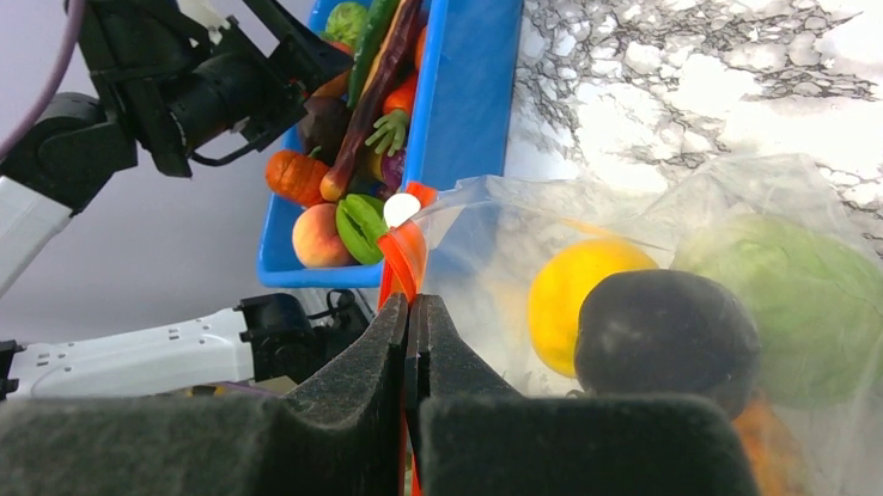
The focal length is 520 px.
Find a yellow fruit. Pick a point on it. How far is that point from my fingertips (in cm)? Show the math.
Where the fingertips would meet: at (415, 303), depth: about 14.9 cm
Yellow fruit: at (595, 258), depth: about 24.8 cm
Forward = object depth - fingertip depth = 24.8 - 14.9 = 9.9 cm
Right of the fingertips: about 8.1 cm
Down from the fingertips: about -0.9 cm
Straight-line distance = sqrt(forward^2 + right^2 + down^2) = sqrt(9.9^2 + 8.1^2 + (-0.9)^2) = 12.8 cm
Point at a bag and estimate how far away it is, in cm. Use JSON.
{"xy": [705, 289], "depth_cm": 20.1}
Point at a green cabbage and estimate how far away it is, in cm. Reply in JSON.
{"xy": [810, 288], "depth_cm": 23.6}
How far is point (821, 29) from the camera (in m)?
0.316
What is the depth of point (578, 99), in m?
0.457
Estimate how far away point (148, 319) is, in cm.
77.3
